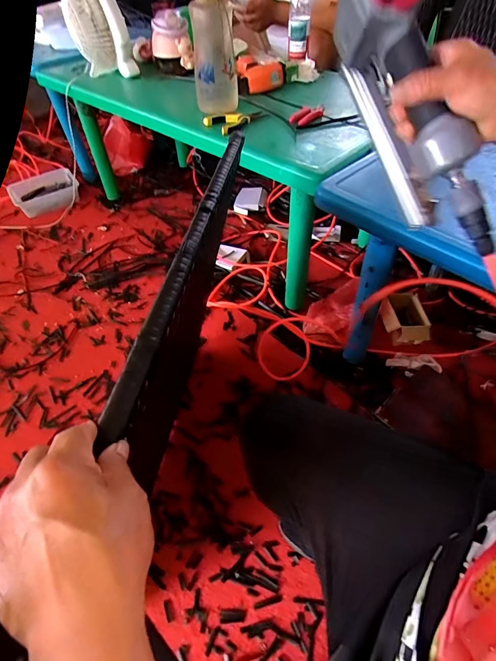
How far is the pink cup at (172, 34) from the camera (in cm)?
110.6
